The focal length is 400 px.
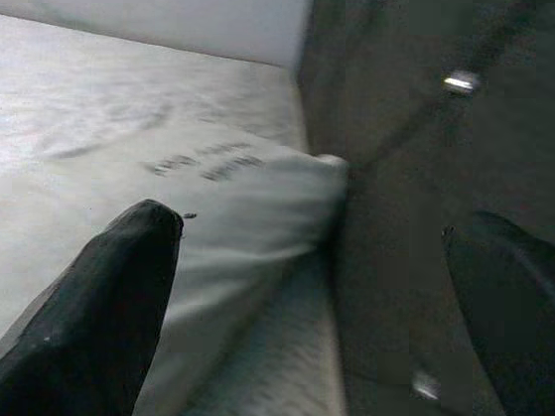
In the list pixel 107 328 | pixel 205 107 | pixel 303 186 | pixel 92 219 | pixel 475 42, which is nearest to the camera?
pixel 107 328

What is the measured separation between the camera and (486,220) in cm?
8.9

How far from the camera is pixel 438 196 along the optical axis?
0.950 feet

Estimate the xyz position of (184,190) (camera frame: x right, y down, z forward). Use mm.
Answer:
(-94, -18, 409)

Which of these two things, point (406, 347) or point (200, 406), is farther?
point (200, 406)

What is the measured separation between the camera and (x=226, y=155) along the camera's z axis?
47.5 cm

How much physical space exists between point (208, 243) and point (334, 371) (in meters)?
0.206

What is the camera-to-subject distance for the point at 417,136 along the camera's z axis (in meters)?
0.339

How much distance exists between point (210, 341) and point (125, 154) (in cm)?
23.2

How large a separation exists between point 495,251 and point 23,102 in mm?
976

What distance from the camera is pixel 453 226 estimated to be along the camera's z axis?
0.334 feet

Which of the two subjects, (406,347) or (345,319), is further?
(345,319)

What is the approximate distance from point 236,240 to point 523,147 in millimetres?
266

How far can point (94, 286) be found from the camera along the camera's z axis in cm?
6.5

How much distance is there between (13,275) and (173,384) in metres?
0.149

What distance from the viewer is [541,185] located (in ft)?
0.646

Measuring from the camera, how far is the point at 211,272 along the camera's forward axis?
1.222ft

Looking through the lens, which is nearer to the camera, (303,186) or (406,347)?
(406,347)

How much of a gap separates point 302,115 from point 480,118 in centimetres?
77.7

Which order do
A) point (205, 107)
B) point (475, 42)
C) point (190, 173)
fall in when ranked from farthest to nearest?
point (205, 107) → point (190, 173) → point (475, 42)

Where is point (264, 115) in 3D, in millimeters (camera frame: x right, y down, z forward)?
(-31, -227, 994)

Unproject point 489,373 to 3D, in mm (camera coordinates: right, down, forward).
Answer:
(44, 35, 83)

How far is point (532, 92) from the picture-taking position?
21.4 cm
